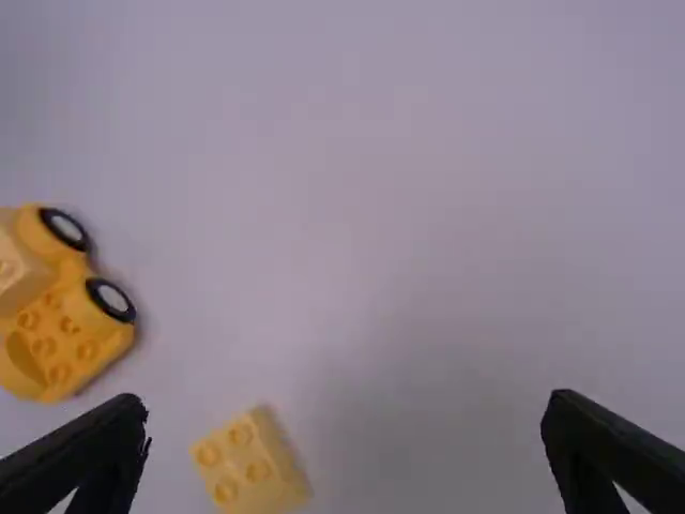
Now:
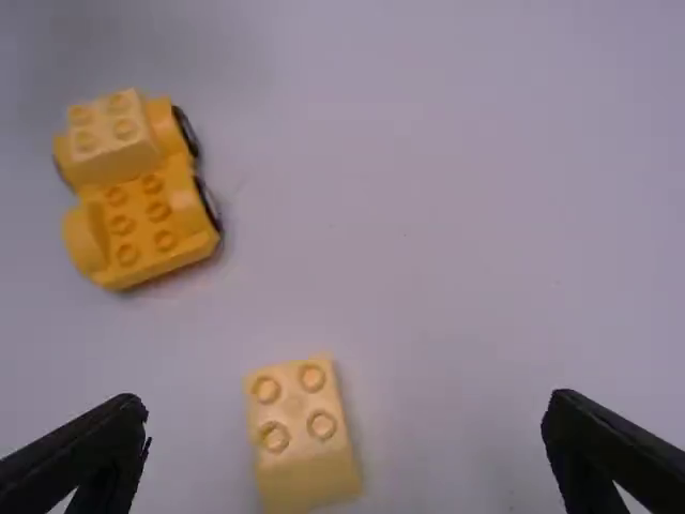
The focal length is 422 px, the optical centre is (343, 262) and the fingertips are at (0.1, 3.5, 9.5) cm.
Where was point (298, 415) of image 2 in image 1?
[238, 468]
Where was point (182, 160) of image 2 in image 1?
[72, 263]
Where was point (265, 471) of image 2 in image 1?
out of view
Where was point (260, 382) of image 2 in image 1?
[203, 452]
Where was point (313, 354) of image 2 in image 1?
[238, 414]
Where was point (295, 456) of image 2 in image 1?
[246, 500]
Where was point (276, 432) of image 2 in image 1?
[226, 486]
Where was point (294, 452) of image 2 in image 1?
[244, 497]
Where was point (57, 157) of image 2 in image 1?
out of view
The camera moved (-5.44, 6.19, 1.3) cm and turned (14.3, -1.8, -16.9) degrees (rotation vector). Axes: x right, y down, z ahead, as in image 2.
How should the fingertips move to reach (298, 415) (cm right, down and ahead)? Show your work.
Same point in image 1: (238, 468)
Lens distortion: small
Without the rotation = (238, 468) rotated by (-14.3, 1.8, 16.9) degrees = (156, 568)
Shift in y = 568 − 415 = 153 px
Pixels from centre = 568 − 262 = 306 px
Depth = (focal length × move down − pixels from centre × move ahead) ÷ shift = (422 × 6.19 − 306 × 1.3) ÷ 153 = (2612.18 − 397.8) ÷ 153 = 2214.38 ÷ 153 = 14.5 cm
Right of the camera = (x − centre x) × depth ÷ focal length = (298 − 343) × 14.5 ÷ 422 = -1.5 cm
Down from the camera = (y − centre y) × depth ÷ focal length = (415 − 262) × 14.5 ÷ 422 = 5.3 cm
Offset = (right, down, depth) − fingertips = (-1.5, 5.3, 14.5) − (0.1, 3.5, 9.5) = (-1.6, 1.8, 5.0) cm
If I closed now, would that point be between the fingertips? no
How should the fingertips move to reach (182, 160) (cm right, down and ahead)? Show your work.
Same point in image 1: (72, 263)
Lens distortion: small
Without the rotation = (72, 263) rotated by (-14.3, 1.8, 16.9) degrees = (84, 290)
Shift in y = 290 − 160 = 130 px
Pixels from centre = 290 − 262 = 28 px
Depth = (focal length × move down − pixels from centre × move ahead) ÷ shift = (422 × 6.19 − 28 × 1.3) ÷ 130 = (2612.18 − 36.4) ÷ 130 = 2575.78 ÷ 130 = 19.8 cm
Right of the camera = (x − centre x) × depth ÷ focal length = (182 − 343) × 19.8 ÷ 422 = -7.6 cm
Down from the camera = (y − centre y) × depth ÷ focal length = (160 − 262) × 19.8 ÷ 422 = -4.8 cm
Offset = (right, down, depth) − fingertips = (-7.6, -4.8, 19.8) − (0.1, 3.5, 9.5) = (-7.7, -8.3, 10.3) cm
If I closed now, would that point be between the fingertips? no
